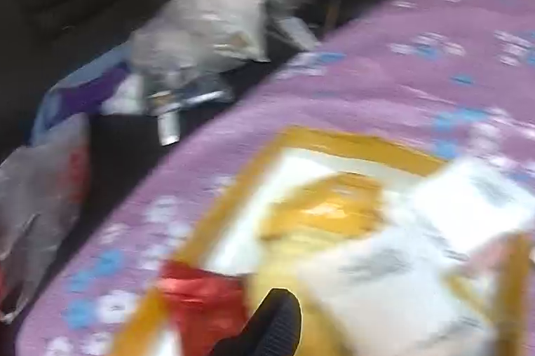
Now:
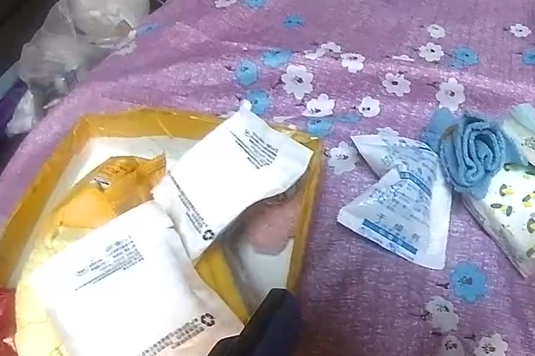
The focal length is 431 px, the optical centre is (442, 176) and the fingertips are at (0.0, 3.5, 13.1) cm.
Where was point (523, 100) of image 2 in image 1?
out of view
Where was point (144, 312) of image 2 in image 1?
[415, 311]
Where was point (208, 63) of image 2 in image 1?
[401, 104]
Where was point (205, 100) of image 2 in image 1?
[401, 137]
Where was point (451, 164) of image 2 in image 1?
out of view
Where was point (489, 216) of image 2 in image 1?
out of view
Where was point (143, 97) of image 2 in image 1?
[344, 121]
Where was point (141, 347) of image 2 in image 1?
[414, 339]
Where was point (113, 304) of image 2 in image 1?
[387, 301]
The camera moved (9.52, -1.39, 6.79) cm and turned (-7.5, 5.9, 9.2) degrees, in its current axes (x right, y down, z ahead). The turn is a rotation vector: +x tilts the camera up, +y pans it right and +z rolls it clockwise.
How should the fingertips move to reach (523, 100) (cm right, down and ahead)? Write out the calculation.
Match in image 1: out of view, so can't triangulate
Estimated depth ≈ 32.9 cm
Right of the camera ≈ 6.3 cm
Down from the camera ≈ -5.9 cm
Offset = (right, down, depth) - fingertips = (6.3, -5.9, 32.9) - (0.0, 3.5, 13.1) = (6.3, -9.4, 19.8) cm
Between the fingers? no
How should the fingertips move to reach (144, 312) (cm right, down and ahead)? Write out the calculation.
Match in image 1: (415, 311)
Lens distortion: too large to triangulate
Estimated depth ≈ 13.7 cm
Right of the camera ≈ -12.1 cm
Down from the camera ≈ 5.5 cm
Offset = (right, down, depth) - fingertips = (-12.1, 5.5, 13.7) - (0.0, 3.5, 13.1) = (-12.1, 2.0, 0.6) cm
Between the fingers? no
